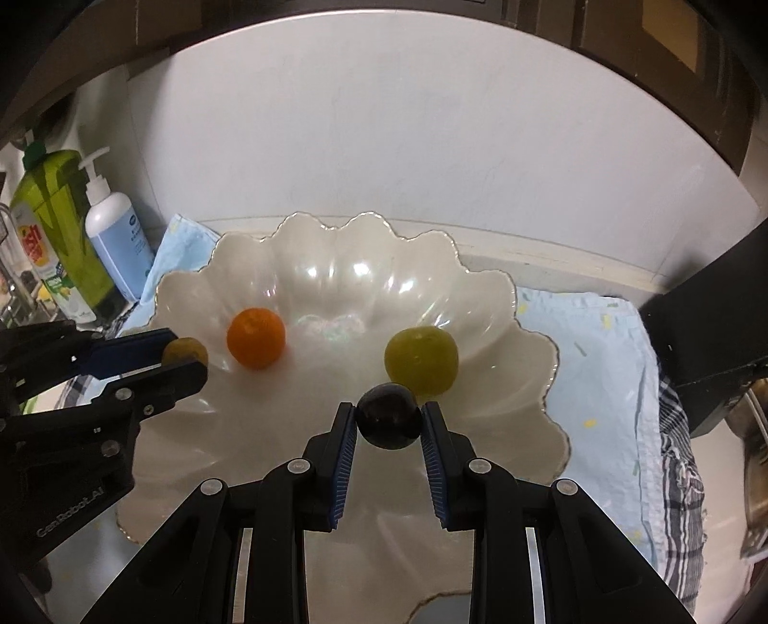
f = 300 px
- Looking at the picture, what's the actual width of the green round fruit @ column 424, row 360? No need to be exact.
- Best guess: 46 millimeters.
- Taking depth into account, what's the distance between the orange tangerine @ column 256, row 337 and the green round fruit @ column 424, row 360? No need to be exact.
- Around 115 millimeters.
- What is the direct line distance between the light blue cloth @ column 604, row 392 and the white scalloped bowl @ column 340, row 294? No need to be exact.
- The distance is about 248 millimeters.
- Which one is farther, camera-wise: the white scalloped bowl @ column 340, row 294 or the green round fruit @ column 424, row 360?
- Looks like the white scalloped bowl.
